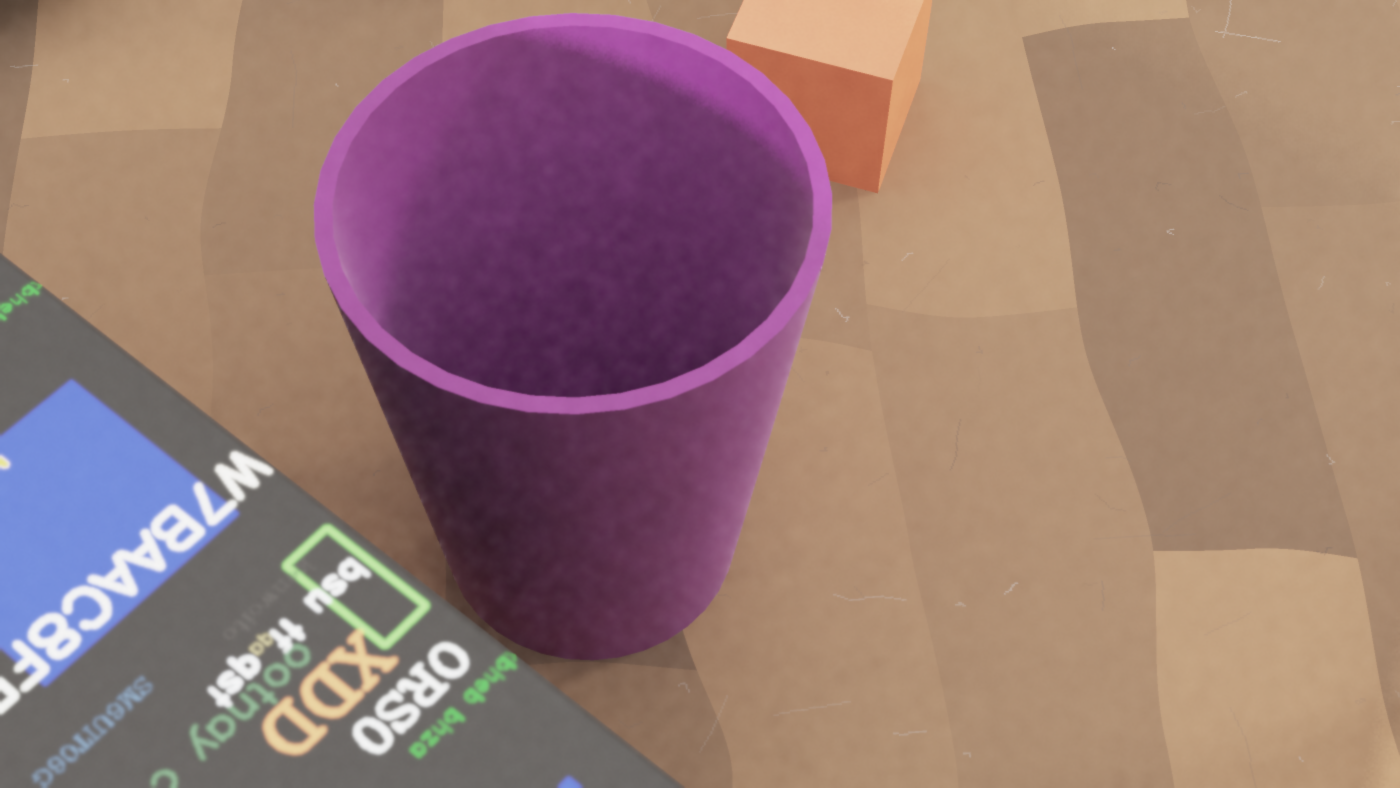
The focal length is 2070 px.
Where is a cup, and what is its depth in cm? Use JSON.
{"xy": [576, 281], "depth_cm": 40.6}
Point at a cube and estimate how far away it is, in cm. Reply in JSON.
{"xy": [840, 72], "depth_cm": 44.9}
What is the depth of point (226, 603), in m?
0.212
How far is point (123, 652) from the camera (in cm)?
20.9
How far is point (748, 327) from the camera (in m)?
0.387
